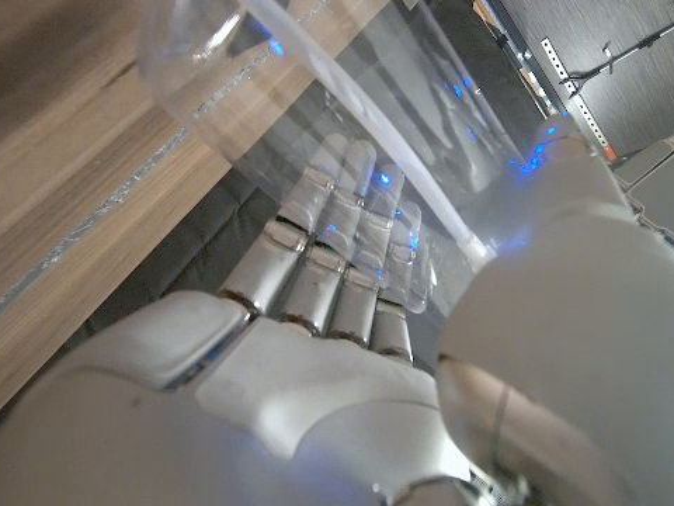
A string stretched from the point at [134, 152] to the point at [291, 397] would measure 26.2 centimetres.
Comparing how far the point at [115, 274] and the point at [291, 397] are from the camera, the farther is the point at [115, 274].
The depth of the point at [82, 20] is 14.7 centimetres.
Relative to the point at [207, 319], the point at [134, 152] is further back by 18.7 centimetres.
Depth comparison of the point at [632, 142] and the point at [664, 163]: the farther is the point at [632, 142].
